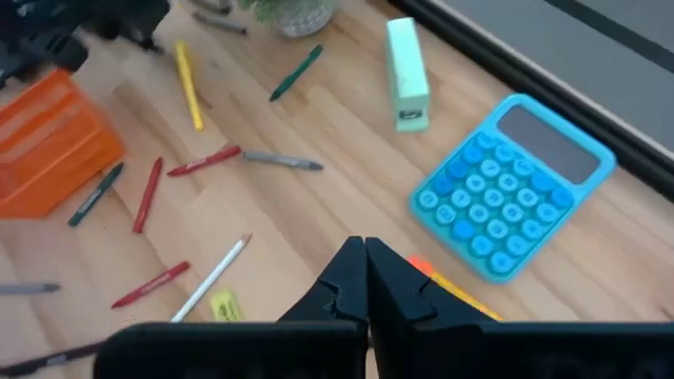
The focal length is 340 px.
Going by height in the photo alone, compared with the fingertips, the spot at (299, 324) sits lower.
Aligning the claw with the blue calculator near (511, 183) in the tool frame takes 5.7 inches right and 1.7 inches down.
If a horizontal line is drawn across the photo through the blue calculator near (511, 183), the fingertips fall below it.
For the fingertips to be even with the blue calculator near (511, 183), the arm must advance 7.4 inches.
